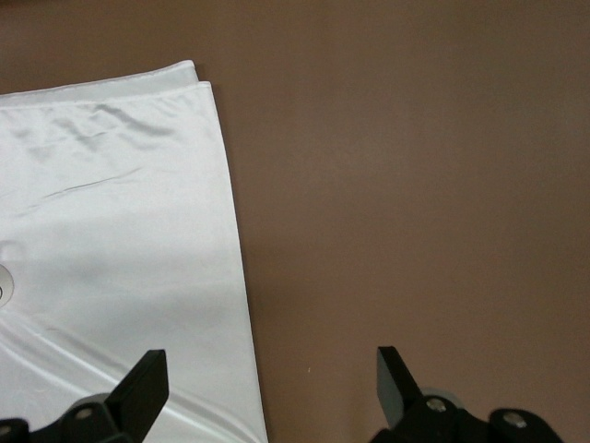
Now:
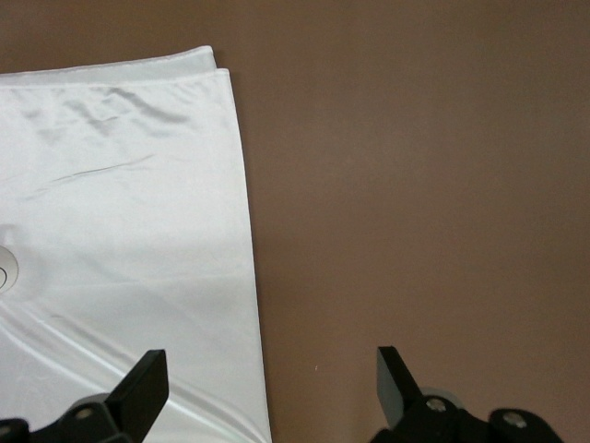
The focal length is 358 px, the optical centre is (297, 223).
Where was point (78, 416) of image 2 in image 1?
on the gripper
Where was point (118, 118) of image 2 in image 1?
[105, 134]
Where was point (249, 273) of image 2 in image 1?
[239, 279]
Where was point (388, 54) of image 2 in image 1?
[365, 60]
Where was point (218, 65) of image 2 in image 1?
[199, 79]
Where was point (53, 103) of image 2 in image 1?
[42, 122]
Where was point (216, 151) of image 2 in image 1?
[201, 162]
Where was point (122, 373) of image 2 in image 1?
[118, 380]
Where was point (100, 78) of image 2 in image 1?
[86, 96]
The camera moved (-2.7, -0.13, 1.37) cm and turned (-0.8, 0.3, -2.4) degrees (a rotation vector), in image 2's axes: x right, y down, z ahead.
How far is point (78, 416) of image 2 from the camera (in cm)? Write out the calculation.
In image 1: it moves with the camera, so can't triangulate
Estimated depth ~ 10.2 cm
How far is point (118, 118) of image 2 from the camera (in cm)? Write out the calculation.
In image 1: (105, 134)
Lens distortion: small
Without the rotation = (105, 134) rotated by (0.8, -0.3, 2.4) degrees = (106, 120)
Shift in x = 106 - 118 = -12 px
Pixels from centre = 106 - 297 = -191 px
Depth = (focal length * move right - pixels from centre * move ahead) / shift = (358 * (-2.7) - (-191) * 1.37) / (-12) = (-966.6 - (-261.67)) / (-12) = -704.93 / (-12) = 58.7 cm
